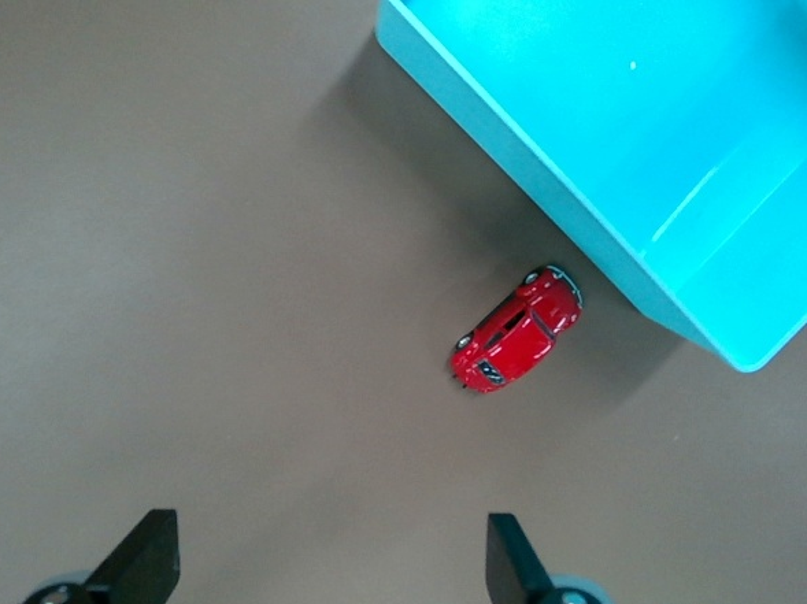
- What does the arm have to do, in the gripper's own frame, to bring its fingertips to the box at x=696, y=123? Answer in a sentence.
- The gripper should go 253 mm to the right, 185 mm up and 244 mm forward.
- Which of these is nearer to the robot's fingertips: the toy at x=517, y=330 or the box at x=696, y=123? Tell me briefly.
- closer: the toy
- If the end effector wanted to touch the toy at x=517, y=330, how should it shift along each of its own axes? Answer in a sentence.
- Move the gripper 116 mm to the right, 35 mm up and 217 mm forward.
